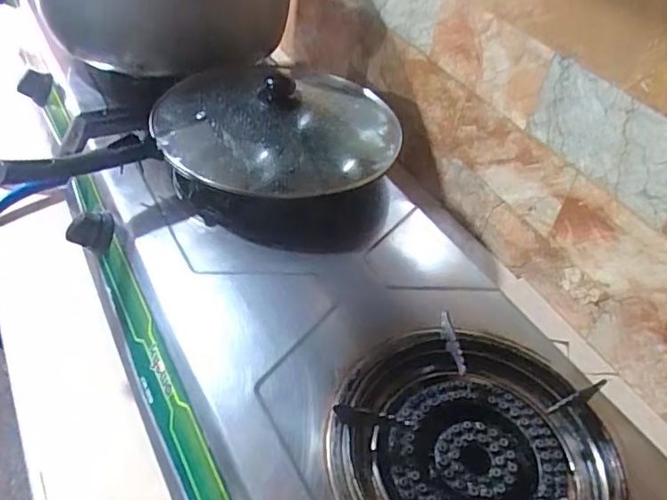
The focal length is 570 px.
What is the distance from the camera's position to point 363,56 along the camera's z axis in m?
1.076

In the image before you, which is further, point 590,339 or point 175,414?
point 590,339

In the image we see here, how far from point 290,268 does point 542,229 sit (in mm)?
332

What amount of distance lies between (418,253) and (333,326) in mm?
174

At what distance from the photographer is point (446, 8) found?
0.728m

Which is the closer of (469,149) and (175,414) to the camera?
(175,414)

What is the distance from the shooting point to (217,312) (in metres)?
0.552

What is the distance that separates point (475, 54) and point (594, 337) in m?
0.375

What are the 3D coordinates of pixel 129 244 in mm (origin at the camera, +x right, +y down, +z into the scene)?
(-223, -6, 622)

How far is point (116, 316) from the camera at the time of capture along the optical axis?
0.605 metres

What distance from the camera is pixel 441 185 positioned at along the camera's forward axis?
0.852 m

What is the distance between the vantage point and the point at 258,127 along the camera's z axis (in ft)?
2.158

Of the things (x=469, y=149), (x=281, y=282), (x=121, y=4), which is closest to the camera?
(x=281, y=282)

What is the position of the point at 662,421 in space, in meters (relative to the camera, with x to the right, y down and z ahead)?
(0.360, 0.188, 0.623)

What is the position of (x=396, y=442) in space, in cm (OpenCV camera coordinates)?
(5.2, 15.8, 46.6)

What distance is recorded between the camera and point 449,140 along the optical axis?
32.02 inches

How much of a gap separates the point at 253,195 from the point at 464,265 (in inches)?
10.53

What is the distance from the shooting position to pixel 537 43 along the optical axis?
0.607 m

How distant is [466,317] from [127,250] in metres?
0.371

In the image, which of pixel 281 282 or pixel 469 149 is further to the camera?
pixel 469 149

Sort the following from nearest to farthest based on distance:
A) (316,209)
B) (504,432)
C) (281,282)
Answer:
(504,432)
(281,282)
(316,209)

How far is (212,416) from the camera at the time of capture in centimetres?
47.0

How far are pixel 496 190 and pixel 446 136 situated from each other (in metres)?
0.119
